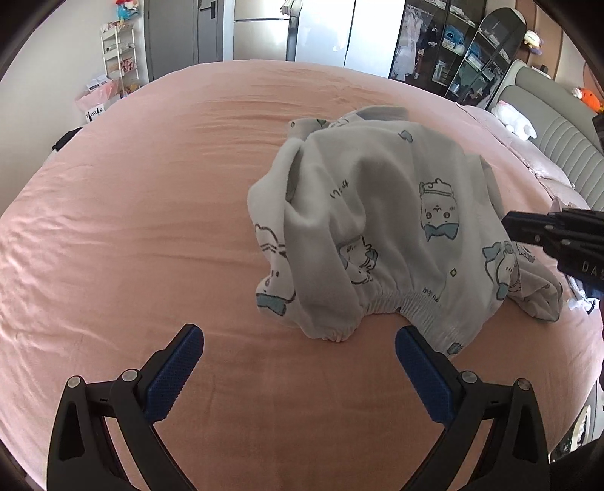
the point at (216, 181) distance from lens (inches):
8.4
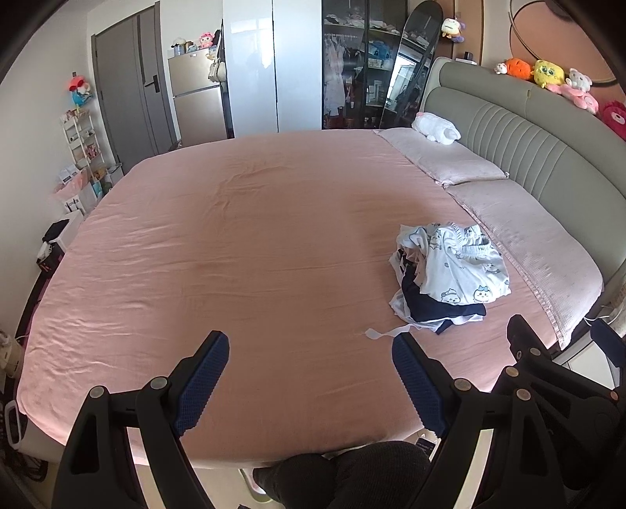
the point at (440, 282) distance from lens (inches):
15.1
